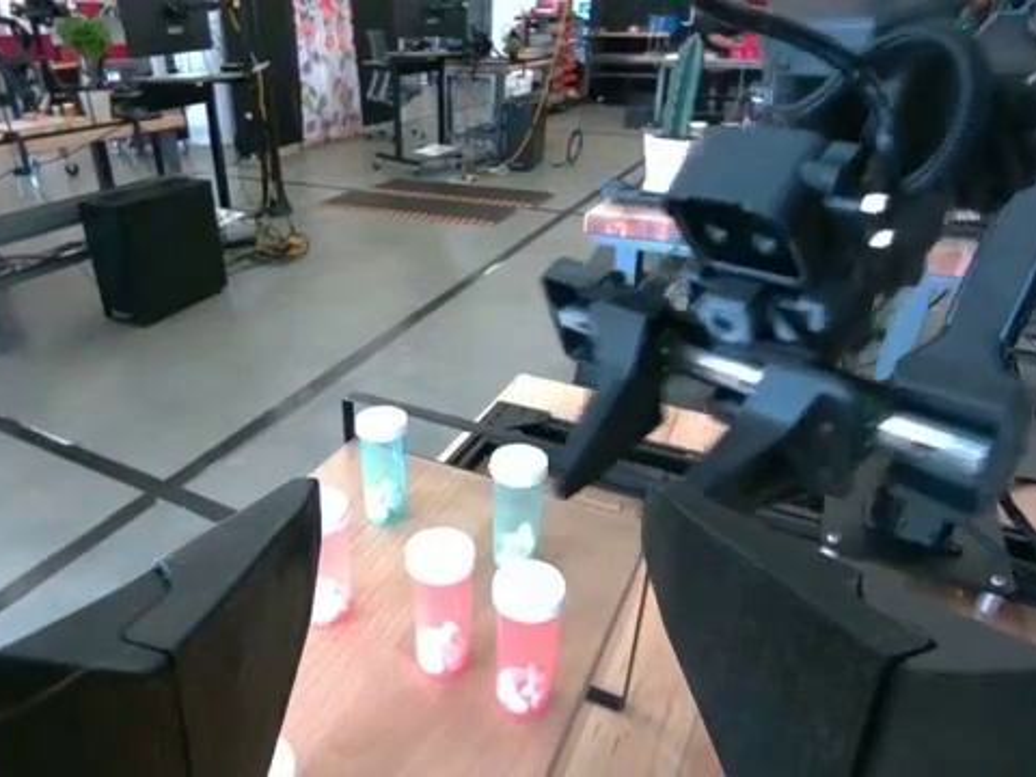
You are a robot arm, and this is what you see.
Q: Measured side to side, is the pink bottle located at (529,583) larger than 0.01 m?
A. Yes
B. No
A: A
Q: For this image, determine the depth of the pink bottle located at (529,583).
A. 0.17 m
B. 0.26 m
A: B
